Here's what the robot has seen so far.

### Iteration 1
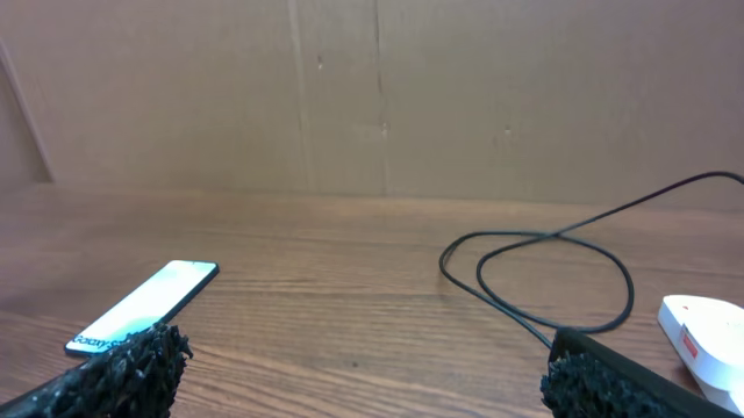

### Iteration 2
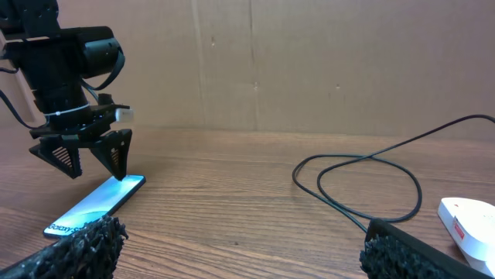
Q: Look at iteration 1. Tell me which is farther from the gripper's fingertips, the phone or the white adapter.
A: The phone.
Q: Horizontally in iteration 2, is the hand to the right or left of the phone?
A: Right.
